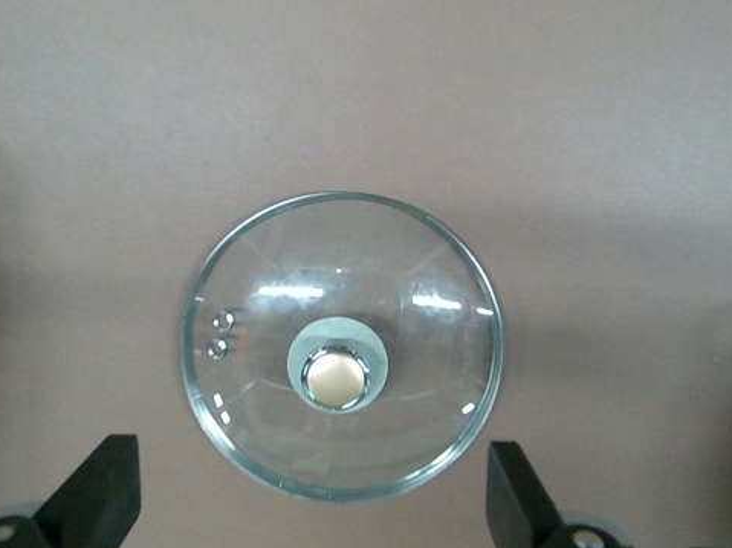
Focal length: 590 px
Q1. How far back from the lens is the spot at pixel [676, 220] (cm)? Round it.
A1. It's about 44 cm away.

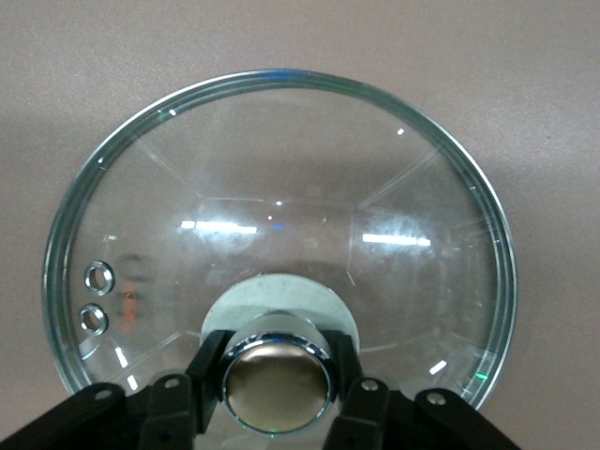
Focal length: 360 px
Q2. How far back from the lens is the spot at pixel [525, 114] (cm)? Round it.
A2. It's about 18 cm away.

